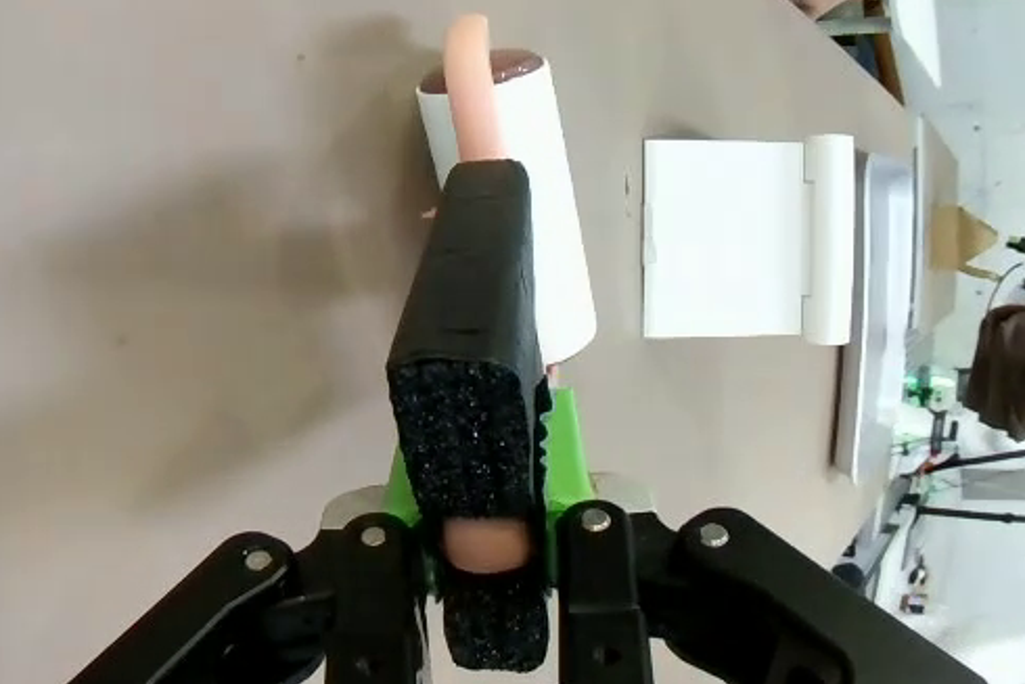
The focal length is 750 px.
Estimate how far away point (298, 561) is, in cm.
10.3
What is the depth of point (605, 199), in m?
0.35
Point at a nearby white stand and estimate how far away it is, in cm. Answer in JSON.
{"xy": [731, 237], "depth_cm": 37.2}
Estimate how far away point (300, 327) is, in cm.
22.2
